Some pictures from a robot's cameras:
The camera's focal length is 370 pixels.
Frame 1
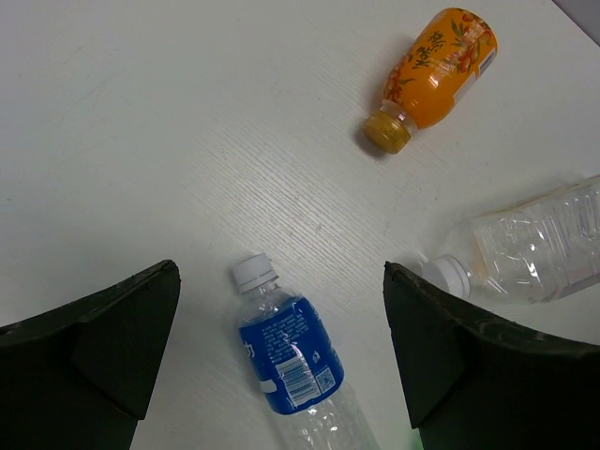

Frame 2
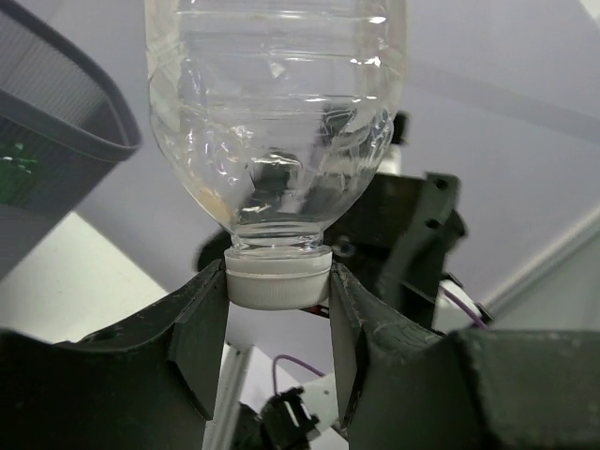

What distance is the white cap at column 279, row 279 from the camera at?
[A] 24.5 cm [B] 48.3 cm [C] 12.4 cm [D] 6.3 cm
C
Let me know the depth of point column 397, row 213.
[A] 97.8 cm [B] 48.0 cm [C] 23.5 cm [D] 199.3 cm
C
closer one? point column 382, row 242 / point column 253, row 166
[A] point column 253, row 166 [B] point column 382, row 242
A
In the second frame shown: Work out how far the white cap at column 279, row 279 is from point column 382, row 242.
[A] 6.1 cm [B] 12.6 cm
B
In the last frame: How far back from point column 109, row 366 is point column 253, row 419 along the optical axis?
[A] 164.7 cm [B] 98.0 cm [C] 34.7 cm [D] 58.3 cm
D
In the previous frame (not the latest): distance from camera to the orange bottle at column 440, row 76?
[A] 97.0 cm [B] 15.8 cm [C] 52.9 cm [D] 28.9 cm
D
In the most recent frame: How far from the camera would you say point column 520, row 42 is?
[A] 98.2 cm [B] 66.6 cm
B
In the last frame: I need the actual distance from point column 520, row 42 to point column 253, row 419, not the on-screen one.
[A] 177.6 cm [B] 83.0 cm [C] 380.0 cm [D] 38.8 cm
B
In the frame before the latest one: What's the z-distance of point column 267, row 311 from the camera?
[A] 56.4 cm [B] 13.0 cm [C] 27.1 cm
C
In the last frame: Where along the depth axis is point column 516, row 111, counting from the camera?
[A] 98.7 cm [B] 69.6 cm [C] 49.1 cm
B
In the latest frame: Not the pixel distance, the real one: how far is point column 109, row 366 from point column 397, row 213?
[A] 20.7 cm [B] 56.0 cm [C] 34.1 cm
A
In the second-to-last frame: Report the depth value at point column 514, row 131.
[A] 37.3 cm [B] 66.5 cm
A
